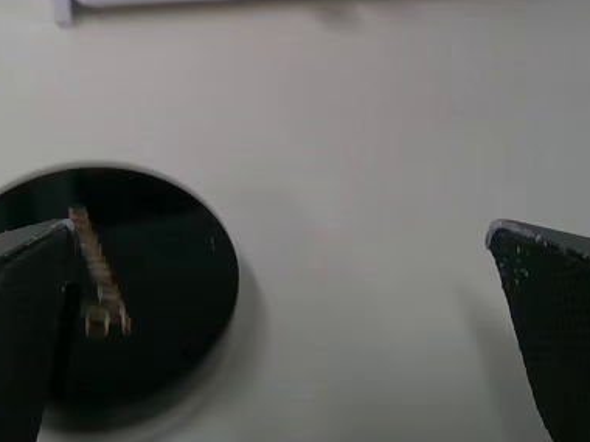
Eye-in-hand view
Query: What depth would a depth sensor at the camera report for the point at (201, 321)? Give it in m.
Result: 0.110
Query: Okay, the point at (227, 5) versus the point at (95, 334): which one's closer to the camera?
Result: point at (95, 334)
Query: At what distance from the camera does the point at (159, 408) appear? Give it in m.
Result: 0.109
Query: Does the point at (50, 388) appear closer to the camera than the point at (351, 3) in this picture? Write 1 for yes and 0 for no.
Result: 1
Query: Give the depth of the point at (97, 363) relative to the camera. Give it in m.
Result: 0.103
